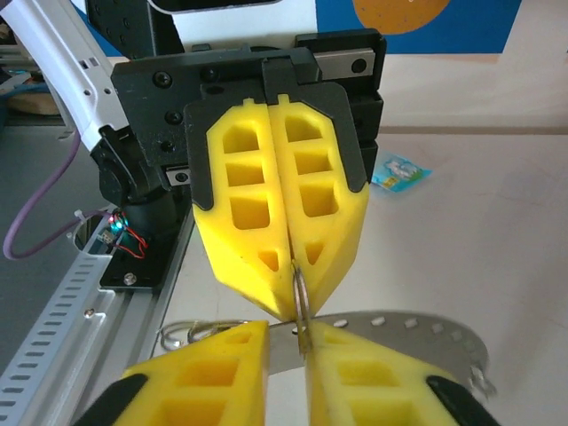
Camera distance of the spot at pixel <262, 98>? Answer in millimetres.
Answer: about 115 millimetres
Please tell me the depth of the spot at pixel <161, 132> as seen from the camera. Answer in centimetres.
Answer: about 13.4 centimetres
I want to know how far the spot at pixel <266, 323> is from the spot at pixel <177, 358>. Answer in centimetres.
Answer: about 2.4 centimetres
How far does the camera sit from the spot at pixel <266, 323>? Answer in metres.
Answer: about 0.088 metres
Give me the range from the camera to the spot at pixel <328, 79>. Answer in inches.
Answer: about 5.4 inches
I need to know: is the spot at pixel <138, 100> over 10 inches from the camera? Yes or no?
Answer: no
